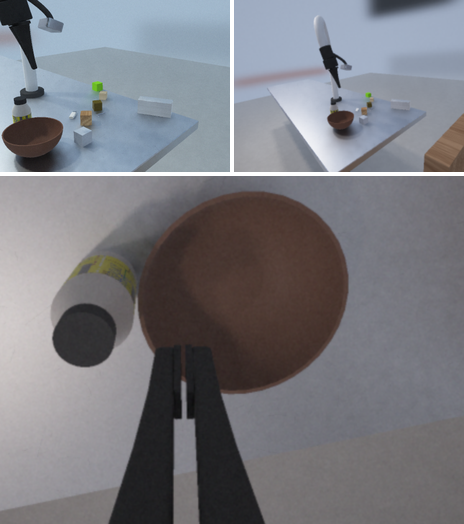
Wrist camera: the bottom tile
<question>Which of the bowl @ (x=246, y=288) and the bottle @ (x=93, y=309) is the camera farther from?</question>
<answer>bowl</answer>
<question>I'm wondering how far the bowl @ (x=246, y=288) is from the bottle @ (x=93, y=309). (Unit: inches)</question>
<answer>5.5</answer>
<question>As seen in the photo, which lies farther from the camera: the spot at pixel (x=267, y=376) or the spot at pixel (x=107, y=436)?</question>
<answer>spot at pixel (x=107, y=436)</answer>
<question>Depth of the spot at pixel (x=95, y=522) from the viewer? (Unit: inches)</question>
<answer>55.7</answer>
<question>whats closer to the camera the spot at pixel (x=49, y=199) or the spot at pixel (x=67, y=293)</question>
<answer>spot at pixel (x=67, y=293)</answer>
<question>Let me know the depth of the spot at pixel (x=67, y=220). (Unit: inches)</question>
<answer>9.4</answer>
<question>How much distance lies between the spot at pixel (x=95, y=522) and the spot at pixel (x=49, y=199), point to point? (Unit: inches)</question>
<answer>57.6</answer>
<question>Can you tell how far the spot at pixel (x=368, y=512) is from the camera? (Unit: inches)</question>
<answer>66.1</answer>
